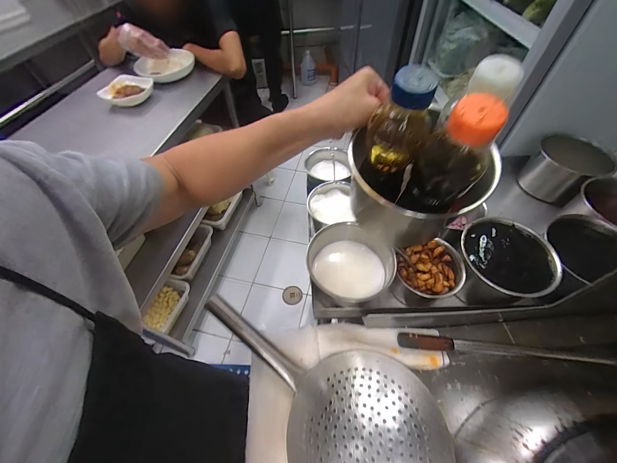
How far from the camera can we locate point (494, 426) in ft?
1.28

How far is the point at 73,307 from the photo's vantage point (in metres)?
0.20

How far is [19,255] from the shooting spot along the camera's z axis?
6.82 inches

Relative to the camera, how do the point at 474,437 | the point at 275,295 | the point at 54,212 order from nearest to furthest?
the point at 54,212 < the point at 474,437 < the point at 275,295

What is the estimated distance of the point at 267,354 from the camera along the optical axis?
443mm

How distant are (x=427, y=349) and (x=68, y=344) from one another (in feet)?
1.58

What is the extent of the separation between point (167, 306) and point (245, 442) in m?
0.90

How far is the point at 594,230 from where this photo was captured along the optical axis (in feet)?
1.60

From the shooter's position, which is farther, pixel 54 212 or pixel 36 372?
pixel 54 212

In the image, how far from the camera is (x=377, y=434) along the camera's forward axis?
43.5 centimetres

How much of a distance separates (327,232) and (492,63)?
34.1 centimetres

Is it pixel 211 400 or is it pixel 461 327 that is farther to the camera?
pixel 461 327

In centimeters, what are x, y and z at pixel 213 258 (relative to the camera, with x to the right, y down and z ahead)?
(-47.0, 13.1, 131.0)

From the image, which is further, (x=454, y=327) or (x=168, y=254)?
(x=168, y=254)

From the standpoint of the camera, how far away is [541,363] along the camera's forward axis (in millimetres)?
497

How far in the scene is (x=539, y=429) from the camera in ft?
1.20

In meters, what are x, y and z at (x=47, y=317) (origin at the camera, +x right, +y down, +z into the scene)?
(-0.176, 0.058, 0.180)

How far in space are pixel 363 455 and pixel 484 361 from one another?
284 millimetres

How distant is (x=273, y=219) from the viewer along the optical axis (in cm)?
166.6

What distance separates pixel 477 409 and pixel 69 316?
0.59 metres

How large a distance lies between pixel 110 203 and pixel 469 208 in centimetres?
36.5

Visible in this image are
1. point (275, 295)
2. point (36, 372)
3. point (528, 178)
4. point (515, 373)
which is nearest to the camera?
point (36, 372)

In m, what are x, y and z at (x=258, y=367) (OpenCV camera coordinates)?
(-0.083, 0.224, 0.440)
